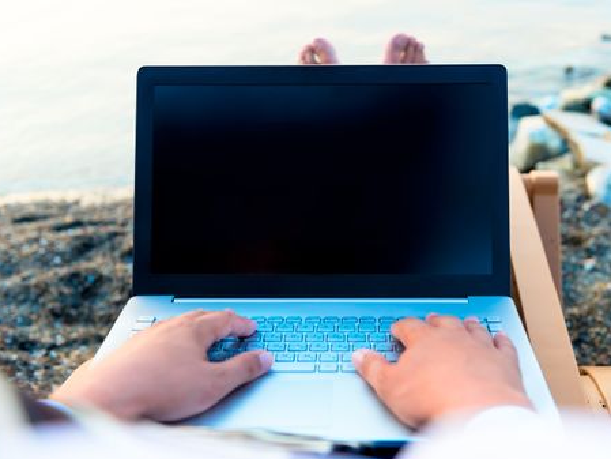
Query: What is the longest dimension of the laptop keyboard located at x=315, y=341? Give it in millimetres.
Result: Approximately 349mm
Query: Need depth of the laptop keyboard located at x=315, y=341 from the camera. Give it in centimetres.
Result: Approximately 114.1cm
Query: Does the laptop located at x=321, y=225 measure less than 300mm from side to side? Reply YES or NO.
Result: NO
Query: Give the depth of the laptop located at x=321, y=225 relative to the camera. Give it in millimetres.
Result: Approximately 1201mm
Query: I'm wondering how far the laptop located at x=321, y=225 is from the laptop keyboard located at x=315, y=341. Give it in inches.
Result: Approximately 5.0in
